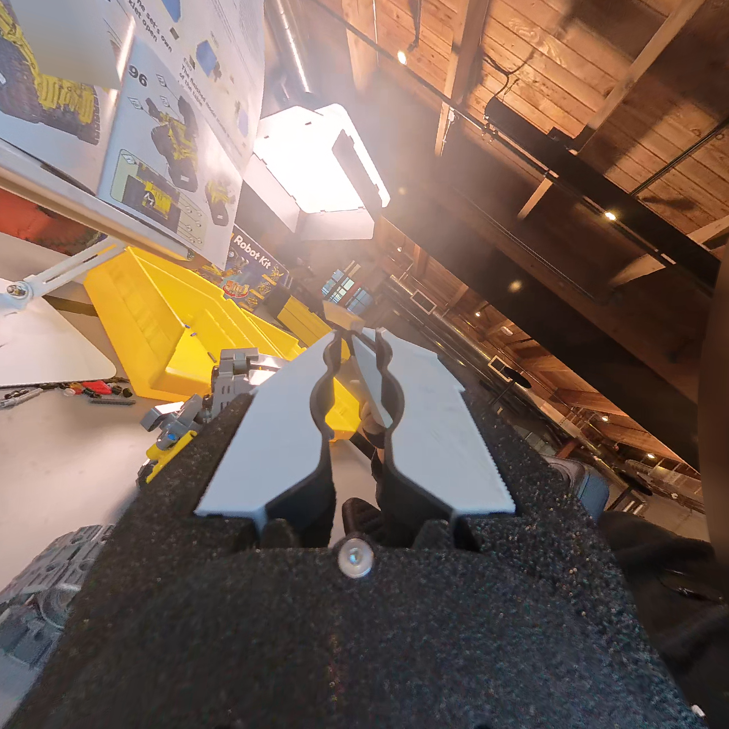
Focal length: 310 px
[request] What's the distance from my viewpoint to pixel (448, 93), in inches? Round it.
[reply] 112 in.
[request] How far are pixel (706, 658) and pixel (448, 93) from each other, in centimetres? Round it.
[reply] 384 cm.
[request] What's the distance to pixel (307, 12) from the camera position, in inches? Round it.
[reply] 131 in.
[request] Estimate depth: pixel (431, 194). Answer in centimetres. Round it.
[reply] 393 cm.
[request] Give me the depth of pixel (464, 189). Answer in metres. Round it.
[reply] 3.79 m.
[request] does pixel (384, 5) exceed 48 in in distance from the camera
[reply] Yes.
